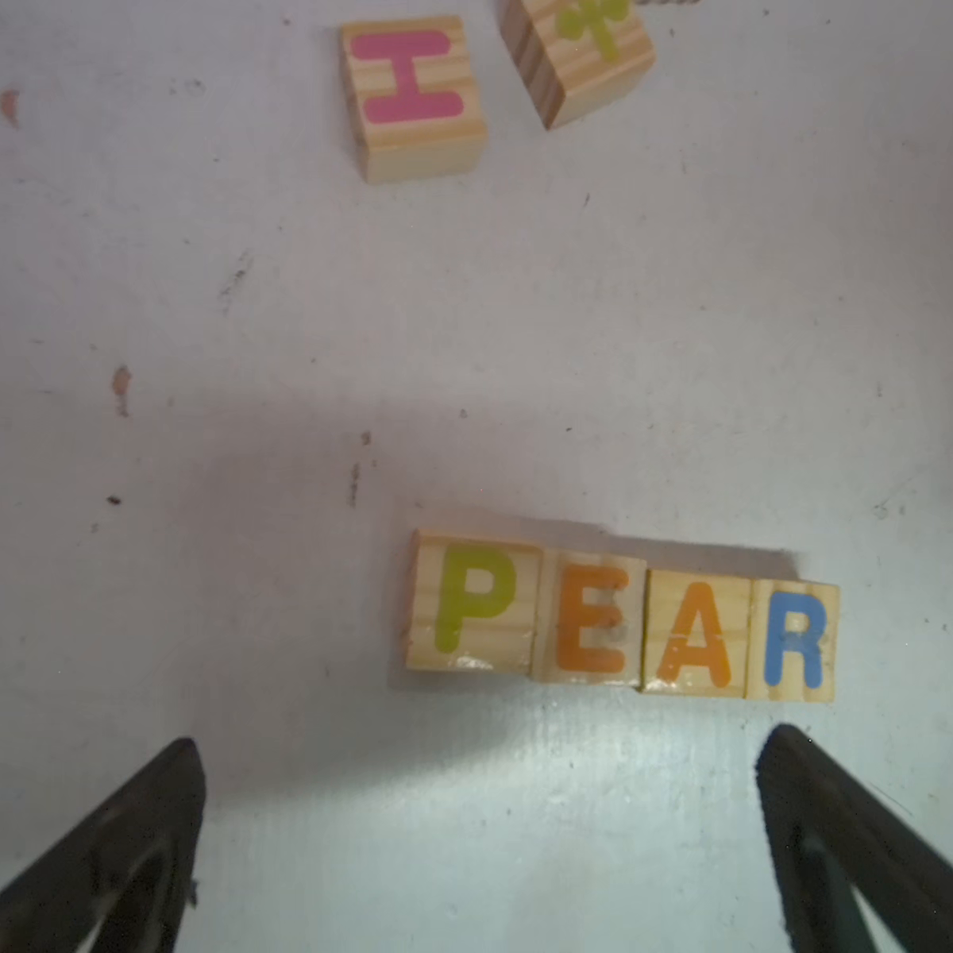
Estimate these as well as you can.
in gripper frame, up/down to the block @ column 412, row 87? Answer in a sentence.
According to the wrist camera, the block @ column 412, row 87 sits relative to the claw's center line at 4.2 in up.
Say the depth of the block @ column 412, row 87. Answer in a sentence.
The distance from the camera to the block @ column 412, row 87 is 4.9 in.
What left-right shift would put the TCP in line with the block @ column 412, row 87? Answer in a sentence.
I need to move sideways to line up with the block @ column 412, row 87, and the move is 0.4 in to the left.
